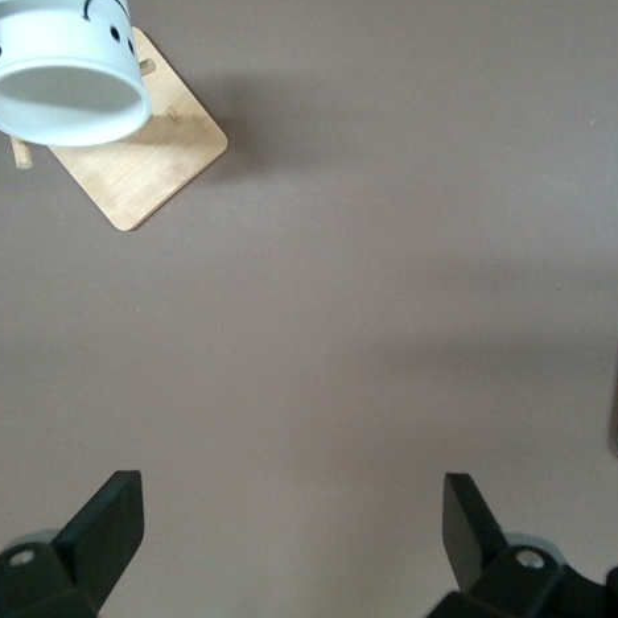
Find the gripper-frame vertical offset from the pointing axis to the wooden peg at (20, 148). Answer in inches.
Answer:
Move 6.0 in up.
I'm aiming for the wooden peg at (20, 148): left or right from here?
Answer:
From what I can see, left.
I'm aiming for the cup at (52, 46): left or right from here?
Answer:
From what I can see, left.
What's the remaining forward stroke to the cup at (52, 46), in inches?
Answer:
Close to 4.6 in.
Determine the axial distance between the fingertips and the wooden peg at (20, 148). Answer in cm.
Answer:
Looks like 19.5 cm.
